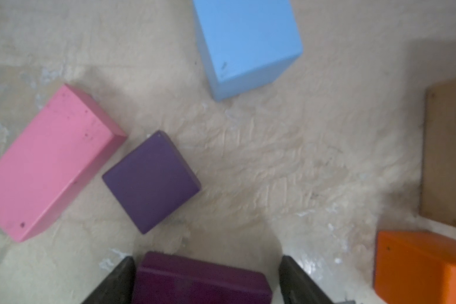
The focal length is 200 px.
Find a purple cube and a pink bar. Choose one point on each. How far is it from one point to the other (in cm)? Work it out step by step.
Purple cube: pixel (150, 182), depth ~ 8.4 cm
Pink bar: pixel (46, 164), depth ~ 8.3 cm
Difference in the image plane ~ 4.4 cm
Depth difference = 8.4 - 8.3 = 0.1 cm
Distance = sqrt(difference in the image plane**2 + depth difference**2) = sqrt(4.4**2 + 0.1**2) = 4.4 cm
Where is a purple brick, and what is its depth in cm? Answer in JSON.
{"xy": [198, 291], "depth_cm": 8.3}
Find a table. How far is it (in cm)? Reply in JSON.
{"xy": [265, 168], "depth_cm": 9.8}
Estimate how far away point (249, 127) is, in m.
0.097
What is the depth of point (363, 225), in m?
0.099
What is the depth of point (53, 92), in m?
0.097
